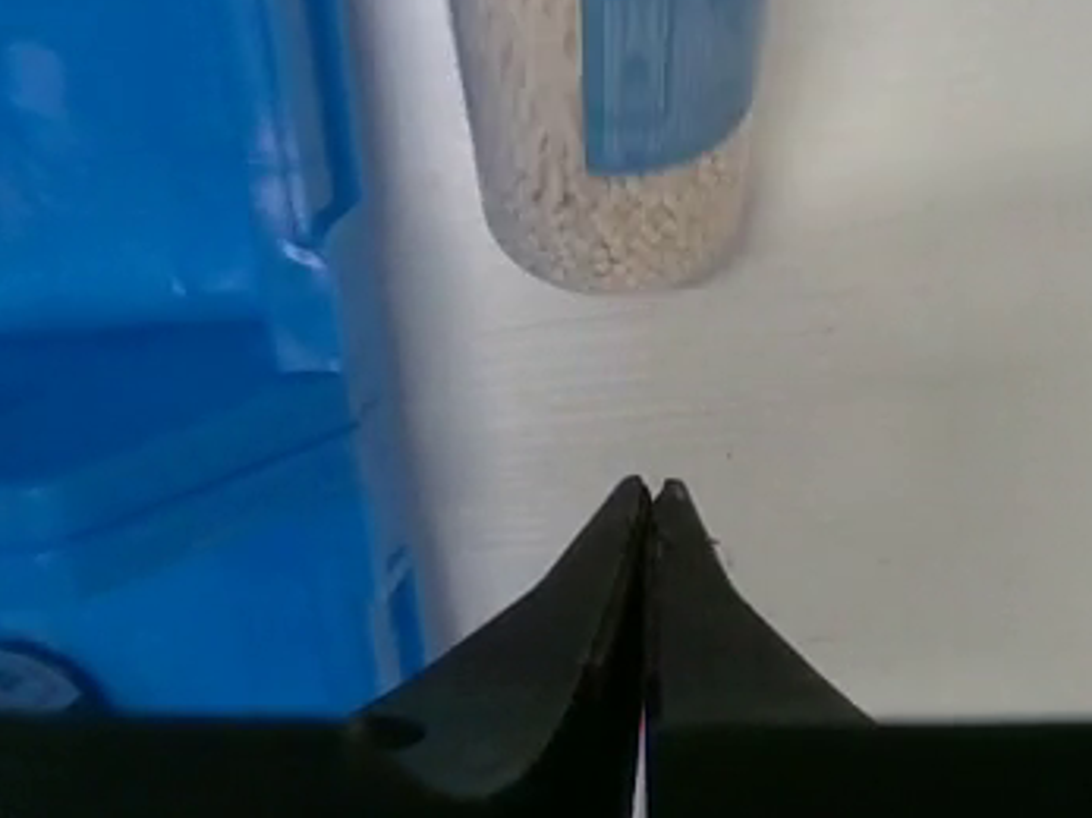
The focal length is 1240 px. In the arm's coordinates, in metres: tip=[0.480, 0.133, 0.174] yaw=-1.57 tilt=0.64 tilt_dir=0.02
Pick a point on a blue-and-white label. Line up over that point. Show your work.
Blue-and-white label: at (671, 29)
Spot straight below the gripper: (689, 280)
Error right in the picture ~ 0.000 m
Error up in the picture ~ 0.058 m
Picture right, in the arm's axes = (cos(yaw), sin(yaw)) = (cos(-1.57), sin(-1.57)) = (0.001, -1.000)
Picture up, in the arm's axes = (-sin(yaw), cos(yaw)) = (1.000, 0.001)
Move = error right * picture right + error up * picture up = 0.000 * (0.001, -1.000) + 0.058 * (1.000, 0.001) = (0.058, 0.000) m
Target = tip + move = (0.480, 0.133) + (0.058, 0.000) = (0.538, 0.133) m
Length of the move = sqrt(0.058**2 + 0.000**2) = 0.058 m
Already lined up (within 0.02 m)? 0.058 >= 0.02, so no
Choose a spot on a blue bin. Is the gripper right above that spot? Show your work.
Blue bin: at (48, 375)
Spot straight below the gripper: (689, 280)
Error right in the picture ~ -0.138 m
Error up in the picture ~ -0.015 m
Picture right, in the arm's axes = (cos(yaw), sin(yaw)) = (cos(-1.57), sin(-1.57)) = (0.001, -1.000)
Picture up, in the arm's axes = (-sin(yaw), cos(yaw)) = (1.000, 0.001)
Move = error right * picture right + error up * picture up = -0.138 * (0.001, -1.000) + (-0.015) * (1.000, 0.001) = (-0.015, 0.138) m
Target = tip + move = (0.480, 0.133) + (-0.015, 0.138) = (0.465, 0.271) m
Length of the move = sqrt((-0.015)**2 + 0.138**2) = 0.139 m
Lined up (within 0.02 m)? 0.139 >= 0.02, so no
